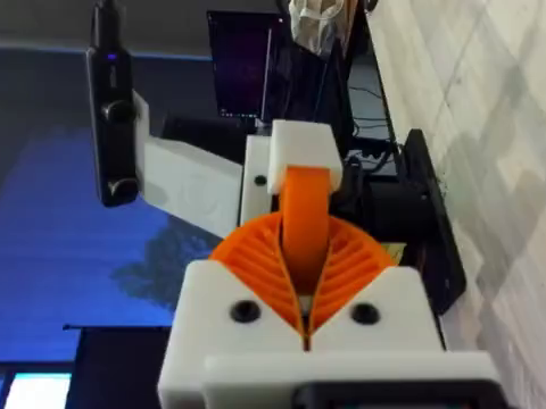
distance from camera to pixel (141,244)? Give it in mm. 2336 mm.
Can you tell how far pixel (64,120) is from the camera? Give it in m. 2.693 m.
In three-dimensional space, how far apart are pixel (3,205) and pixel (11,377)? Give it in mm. 936 mm.
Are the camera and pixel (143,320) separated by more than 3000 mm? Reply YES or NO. NO.
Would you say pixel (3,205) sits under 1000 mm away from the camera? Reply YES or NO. NO.
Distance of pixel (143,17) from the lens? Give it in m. 3.024 m.
